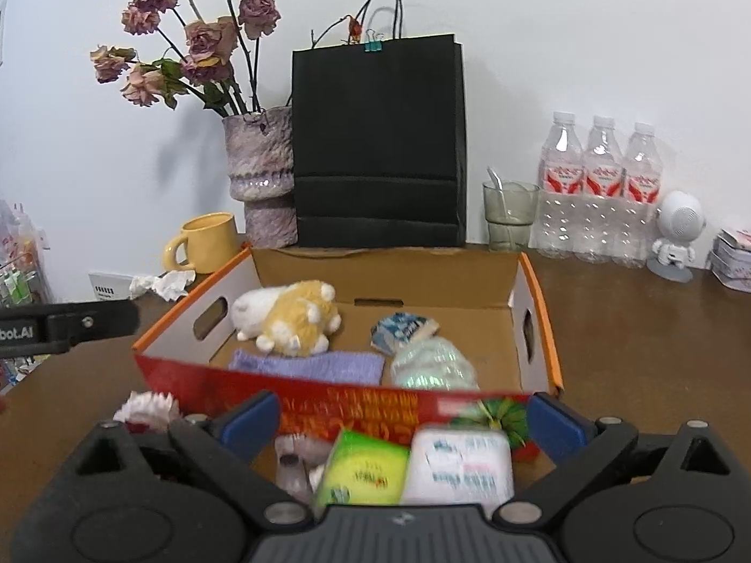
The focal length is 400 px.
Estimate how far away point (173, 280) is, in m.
0.54
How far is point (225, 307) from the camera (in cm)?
43.2
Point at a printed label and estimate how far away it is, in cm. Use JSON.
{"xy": [560, 178], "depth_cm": 54.2}
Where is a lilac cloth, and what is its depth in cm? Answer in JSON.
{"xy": [339, 365], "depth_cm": 36.2}
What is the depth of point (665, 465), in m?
0.06
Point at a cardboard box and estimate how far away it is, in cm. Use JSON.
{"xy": [485, 300], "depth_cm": 46.3}
